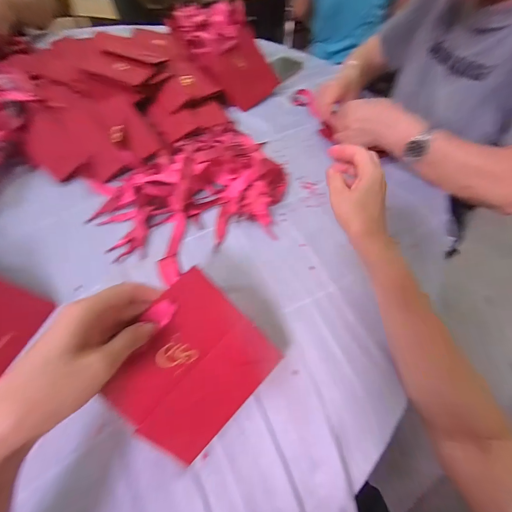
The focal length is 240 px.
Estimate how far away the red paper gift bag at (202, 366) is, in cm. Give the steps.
Endpoints: (240, 311), (135, 431)
Physical size ≈ 15.3 cm
Size in pixels = √((240 - 135)² + (431 - 311)²) = 159 px
Depth = focal length · physical size / size in pixels = 240 · 15.3 / 159 = 23.1 cm
